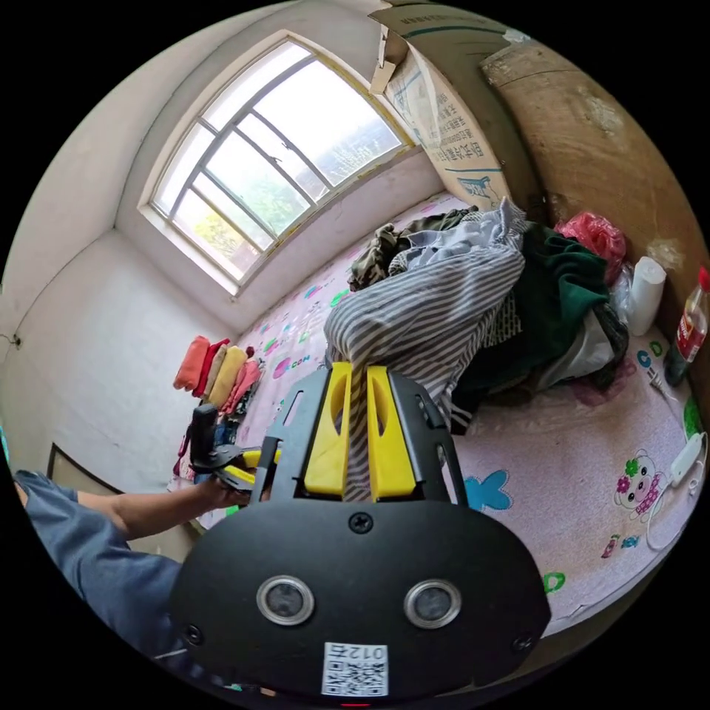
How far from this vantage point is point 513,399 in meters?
0.346

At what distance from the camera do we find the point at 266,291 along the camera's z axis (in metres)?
2.168

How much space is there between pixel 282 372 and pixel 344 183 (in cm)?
173.1

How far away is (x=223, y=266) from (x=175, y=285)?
2.530 ft

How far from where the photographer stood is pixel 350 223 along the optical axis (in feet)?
5.305

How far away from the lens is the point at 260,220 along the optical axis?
1.767 m

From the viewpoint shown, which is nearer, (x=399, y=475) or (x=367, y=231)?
(x=399, y=475)

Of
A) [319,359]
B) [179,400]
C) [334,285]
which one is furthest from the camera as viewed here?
[179,400]

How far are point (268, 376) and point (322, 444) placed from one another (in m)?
1.245

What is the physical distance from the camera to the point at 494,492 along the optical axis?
0.286 meters

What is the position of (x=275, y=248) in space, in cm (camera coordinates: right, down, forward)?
(-80.9, -112.1, 181.7)

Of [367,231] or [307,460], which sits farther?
[367,231]

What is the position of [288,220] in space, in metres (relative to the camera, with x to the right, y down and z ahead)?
(-0.702, -1.455, 1.812)

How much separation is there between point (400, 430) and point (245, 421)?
1220 mm

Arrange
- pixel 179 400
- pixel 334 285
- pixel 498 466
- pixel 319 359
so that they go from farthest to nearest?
pixel 179 400 → pixel 334 285 → pixel 319 359 → pixel 498 466

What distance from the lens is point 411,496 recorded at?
0.191ft

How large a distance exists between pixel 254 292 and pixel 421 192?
6.620 ft

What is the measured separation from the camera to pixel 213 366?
107.3 centimetres

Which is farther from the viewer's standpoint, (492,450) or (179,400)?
(179,400)

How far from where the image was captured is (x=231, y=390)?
1110mm

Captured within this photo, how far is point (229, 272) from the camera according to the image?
7.173 ft

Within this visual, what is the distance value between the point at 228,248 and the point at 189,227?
2.017ft

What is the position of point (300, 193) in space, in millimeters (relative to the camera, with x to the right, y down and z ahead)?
(-537, -1611, 1580)
